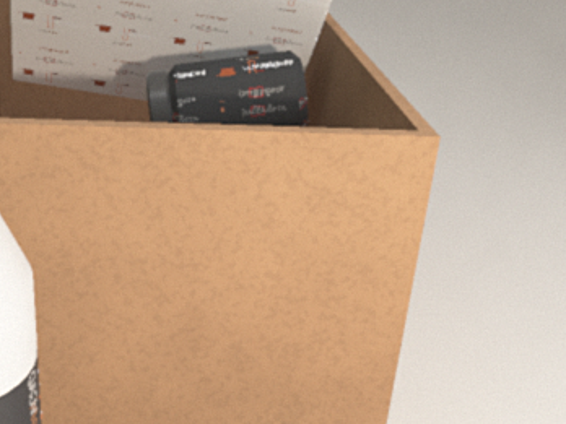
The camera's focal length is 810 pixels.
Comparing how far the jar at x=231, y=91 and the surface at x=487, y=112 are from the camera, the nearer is the jar at x=231, y=91.
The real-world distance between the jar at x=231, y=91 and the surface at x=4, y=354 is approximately 28.2cm.
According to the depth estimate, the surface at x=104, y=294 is 41.6cm from the camera.
